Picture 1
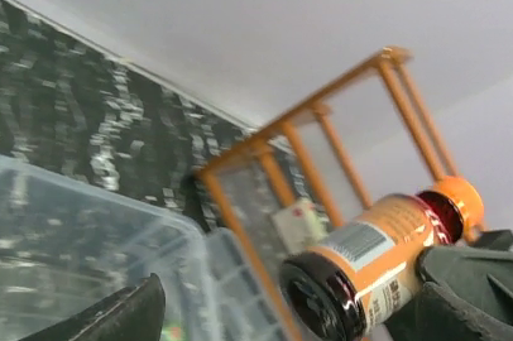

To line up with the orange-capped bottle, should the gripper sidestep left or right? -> right
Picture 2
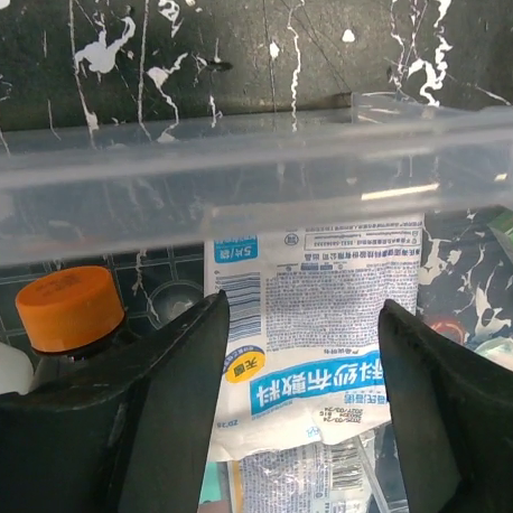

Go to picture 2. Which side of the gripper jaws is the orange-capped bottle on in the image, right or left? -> left
